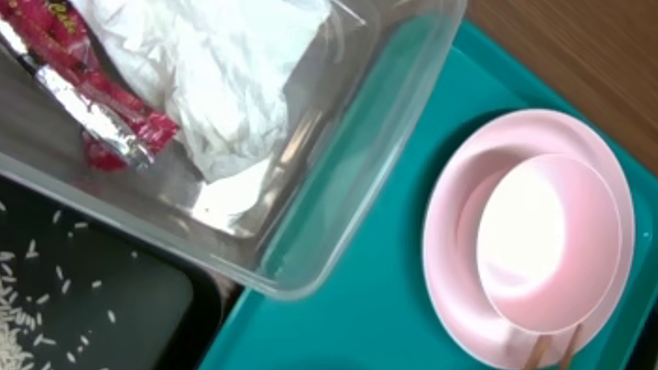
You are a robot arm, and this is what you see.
> Which one is deeper in the image, point <60, 98> or point <261, 310>? Tell me briefly.
Checking point <261, 310> against point <60, 98>, the farther from the camera turns out to be point <261, 310>.
> Depth-wise, point <315, 36> or point <180, 246>: which comes first? Tell me briefly.
Comparing how far point <315, 36> and point <180, 246> are from the camera, the nearer is point <180, 246>.
> Say how far point <261, 310> is from point <443, 132>. Tell me briefly.
As the crow flies, point <261, 310> to point <443, 132> is 0.168m.
> Guess how far point <443, 132> is from the lens. Tell me briefly.
In camera coordinates, point <443, 132> has a depth of 0.415m.
> Quick one: depth of point <490, 23>? Tell me briefly.
Point <490, 23> appears at a camera distance of 0.425m.
> Guess how far point <330, 357> is from the lens. Tell me briefly.
The depth of point <330, 357> is 0.396m.
> Can you measure point <180, 246> to point <60, 98>? Tell me briefly.
The real-world distance between point <180, 246> and point <60, 98> is approximately 0.090m.
